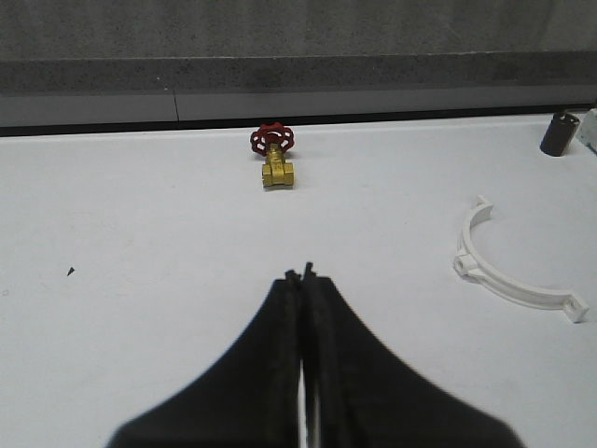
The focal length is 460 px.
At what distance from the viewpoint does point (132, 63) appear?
52.5cm

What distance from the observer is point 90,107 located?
562mm

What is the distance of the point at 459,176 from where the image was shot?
0.542 m

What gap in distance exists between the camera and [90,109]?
564 mm

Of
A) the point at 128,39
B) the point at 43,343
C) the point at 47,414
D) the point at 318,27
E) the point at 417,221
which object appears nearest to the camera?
the point at 47,414

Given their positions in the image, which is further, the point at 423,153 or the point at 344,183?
the point at 423,153

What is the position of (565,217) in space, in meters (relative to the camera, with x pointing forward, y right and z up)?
(0.495, 0.286, -0.015)

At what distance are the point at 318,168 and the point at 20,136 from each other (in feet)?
1.219

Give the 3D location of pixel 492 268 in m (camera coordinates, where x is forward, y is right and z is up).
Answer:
(0.408, 0.171, -0.058)

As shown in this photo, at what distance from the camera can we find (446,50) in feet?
1.956

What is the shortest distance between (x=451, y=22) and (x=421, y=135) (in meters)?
0.208

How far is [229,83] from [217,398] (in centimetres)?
53.0

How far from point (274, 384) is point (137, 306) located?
1.133ft

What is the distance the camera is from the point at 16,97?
537mm

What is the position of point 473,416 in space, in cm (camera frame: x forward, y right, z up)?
(6.2, 2.3, -2.9)

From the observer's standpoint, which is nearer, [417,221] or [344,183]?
[417,221]

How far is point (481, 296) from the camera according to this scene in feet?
1.338

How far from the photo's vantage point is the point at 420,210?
19.48 inches

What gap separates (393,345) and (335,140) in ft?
0.982

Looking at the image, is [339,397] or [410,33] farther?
[410,33]

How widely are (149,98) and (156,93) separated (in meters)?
0.011

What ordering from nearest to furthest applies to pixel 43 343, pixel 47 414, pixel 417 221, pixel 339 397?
1. pixel 339 397
2. pixel 47 414
3. pixel 43 343
4. pixel 417 221

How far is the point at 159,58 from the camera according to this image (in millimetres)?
527
